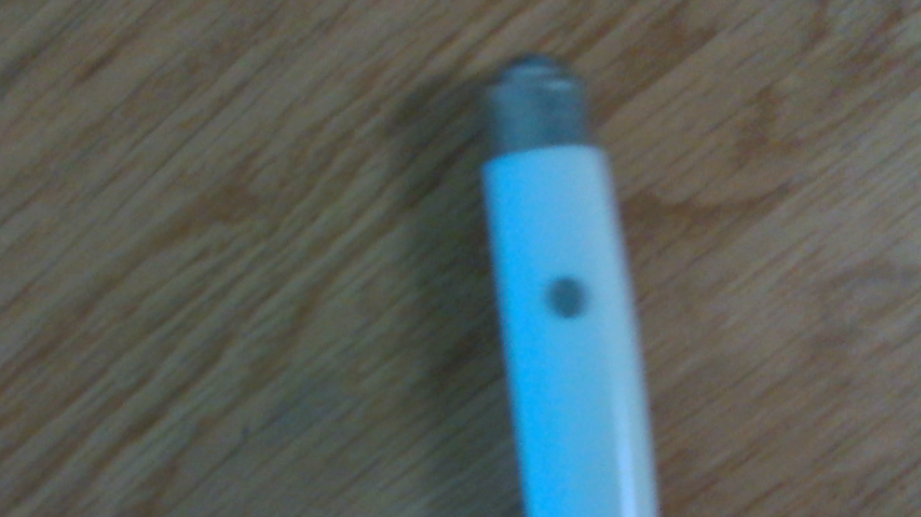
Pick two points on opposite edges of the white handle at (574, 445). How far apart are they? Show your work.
Real size: about 1.7 cm
Edges: (517, 452), (652, 436)
Size in the image = sqrt((652 - 517)^2 + (452 - 436)^2) = 136 px
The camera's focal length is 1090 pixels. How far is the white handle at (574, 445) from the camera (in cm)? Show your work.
Depth = focal length * real size / size in the image = 1090 * 1.7 / 136 = 13.6 cm
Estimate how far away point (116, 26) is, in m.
0.159
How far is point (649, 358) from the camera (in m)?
0.152
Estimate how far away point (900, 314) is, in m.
0.151
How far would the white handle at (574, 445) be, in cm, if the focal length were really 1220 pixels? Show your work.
Depth = focal length * real size / size in the image = 1220 * 1.7 / 136 = 15.2 cm
